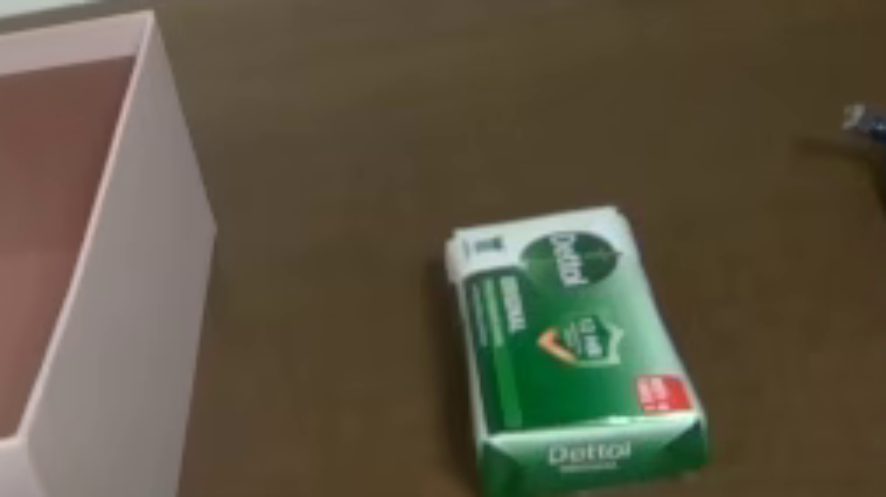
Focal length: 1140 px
Input: Would the green Dettol soap bar appear on the left or right if this photo were shown unmirrored?
Output: right
Input: If the green Dettol soap bar must leave the photo by the nearest side, which way does it travel, right or left?
Output: right
